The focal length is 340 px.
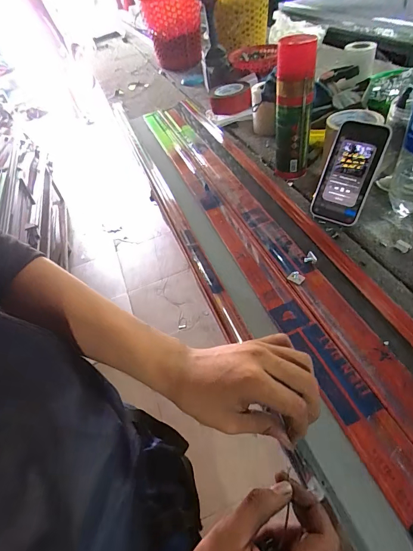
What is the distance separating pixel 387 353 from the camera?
378 mm

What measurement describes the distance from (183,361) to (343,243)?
35.0 centimetres

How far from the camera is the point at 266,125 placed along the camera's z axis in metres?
0.816

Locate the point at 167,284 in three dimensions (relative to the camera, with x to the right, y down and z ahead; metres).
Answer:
(-0.232, 0.052, 2.019)

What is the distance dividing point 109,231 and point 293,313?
2189 millimetres

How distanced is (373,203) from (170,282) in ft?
4.944

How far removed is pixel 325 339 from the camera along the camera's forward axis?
40.6cm

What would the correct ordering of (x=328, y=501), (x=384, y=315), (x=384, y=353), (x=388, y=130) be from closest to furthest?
(x=328, y=501)
(x=384, y=353)
(x=384, y=315)
(x=388, y=130)

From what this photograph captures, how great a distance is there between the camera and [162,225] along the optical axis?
2337 mm

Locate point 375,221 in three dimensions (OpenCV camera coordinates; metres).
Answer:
(0.287, -0.092, 0.567)

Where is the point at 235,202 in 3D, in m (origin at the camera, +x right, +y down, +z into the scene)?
(0.056, -0.138, 0.635)

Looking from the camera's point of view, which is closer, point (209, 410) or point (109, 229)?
point (209, 410)

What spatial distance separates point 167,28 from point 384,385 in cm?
138.9

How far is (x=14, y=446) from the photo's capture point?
8.45 inches

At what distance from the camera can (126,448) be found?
0.338 meters

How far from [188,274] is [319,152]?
4.305 feet

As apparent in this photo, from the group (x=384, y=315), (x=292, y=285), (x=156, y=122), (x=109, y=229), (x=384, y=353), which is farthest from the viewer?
(x=109, y=229)

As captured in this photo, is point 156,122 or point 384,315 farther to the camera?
point 156,122

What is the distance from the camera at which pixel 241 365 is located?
30.3cm

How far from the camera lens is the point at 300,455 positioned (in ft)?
1.037

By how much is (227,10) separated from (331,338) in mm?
1203

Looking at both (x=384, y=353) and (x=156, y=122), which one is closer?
(x=384, y=353)

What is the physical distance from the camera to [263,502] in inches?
10.79
